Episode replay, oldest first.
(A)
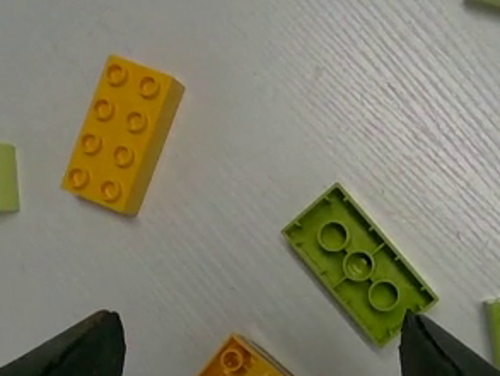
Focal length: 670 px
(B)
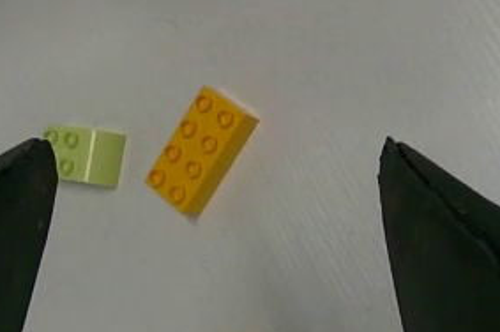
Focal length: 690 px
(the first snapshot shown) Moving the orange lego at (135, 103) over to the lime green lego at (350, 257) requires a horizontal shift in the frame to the right.
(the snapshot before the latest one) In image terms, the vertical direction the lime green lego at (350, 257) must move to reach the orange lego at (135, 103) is up.
